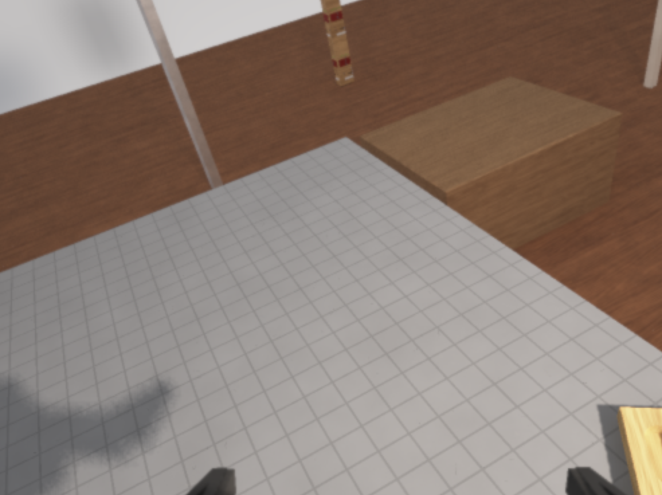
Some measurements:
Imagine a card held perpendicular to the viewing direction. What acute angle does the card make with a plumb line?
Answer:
Around 35 degrees
